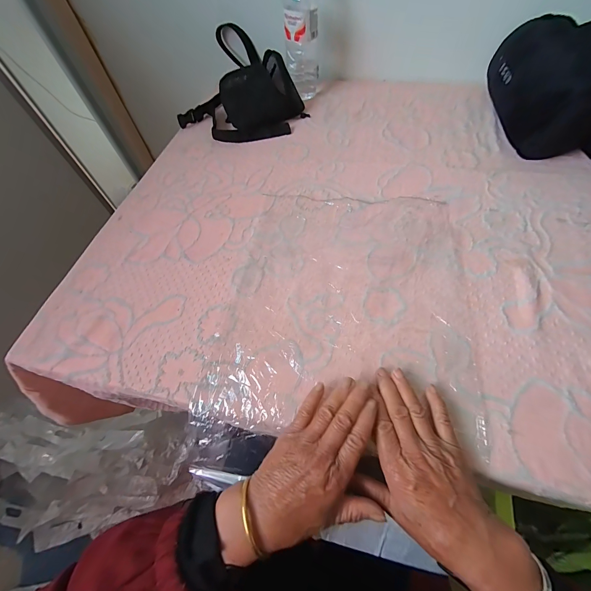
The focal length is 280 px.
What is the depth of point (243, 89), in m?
0.582
